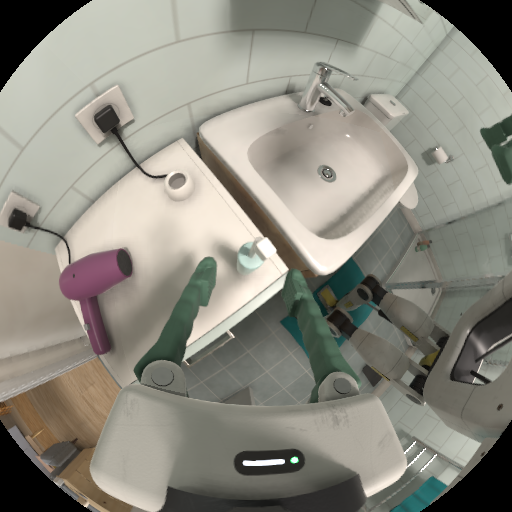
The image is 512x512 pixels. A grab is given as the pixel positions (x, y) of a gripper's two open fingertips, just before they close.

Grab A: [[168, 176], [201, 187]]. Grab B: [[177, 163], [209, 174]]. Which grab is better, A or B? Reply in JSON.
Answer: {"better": "A", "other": "misses"}

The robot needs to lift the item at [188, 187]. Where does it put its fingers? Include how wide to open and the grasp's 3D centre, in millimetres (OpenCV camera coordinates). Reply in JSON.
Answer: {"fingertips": [[164, 197], [197, 178]], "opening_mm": 75, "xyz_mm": [-145, -131, 315]}

